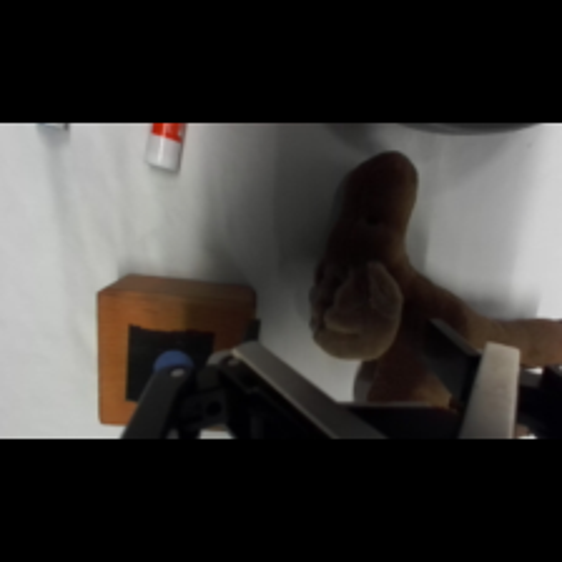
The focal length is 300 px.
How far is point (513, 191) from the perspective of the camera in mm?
210

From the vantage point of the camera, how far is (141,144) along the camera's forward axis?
184mm

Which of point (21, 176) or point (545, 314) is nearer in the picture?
point (21, 176)

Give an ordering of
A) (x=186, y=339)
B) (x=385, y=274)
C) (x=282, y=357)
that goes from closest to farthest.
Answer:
1. (x=385, y=274)
2. (x=186, y=339)
3. (x=282, y=357)

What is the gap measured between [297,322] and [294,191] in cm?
9.1

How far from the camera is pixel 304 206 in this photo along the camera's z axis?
0.660ft

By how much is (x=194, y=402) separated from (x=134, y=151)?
0.161 meters

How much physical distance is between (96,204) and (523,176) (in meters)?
0.283

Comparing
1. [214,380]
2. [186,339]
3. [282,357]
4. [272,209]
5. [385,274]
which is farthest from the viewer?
[282,357]

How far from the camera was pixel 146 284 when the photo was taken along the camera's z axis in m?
0.188

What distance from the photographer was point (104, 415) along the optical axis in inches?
7.49

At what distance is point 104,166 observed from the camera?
186 millimetres

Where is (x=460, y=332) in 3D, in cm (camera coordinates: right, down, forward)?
(10.2, 2.7, 17.3)

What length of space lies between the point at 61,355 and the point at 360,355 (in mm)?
205

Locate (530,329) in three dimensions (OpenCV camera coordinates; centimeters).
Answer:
(15.2, 2.8, 18.6)

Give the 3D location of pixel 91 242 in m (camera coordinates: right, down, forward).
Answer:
(-0.123, -0.028, 0.196)

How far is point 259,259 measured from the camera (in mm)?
208

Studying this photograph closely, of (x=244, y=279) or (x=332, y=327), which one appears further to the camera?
(x=244, y=279)

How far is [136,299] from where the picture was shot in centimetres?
17.2

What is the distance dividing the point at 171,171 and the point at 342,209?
0.355 ft

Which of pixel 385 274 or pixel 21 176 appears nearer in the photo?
pixel 385 274

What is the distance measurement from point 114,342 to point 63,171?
4.29 inches

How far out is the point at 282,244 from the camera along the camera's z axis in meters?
0.206
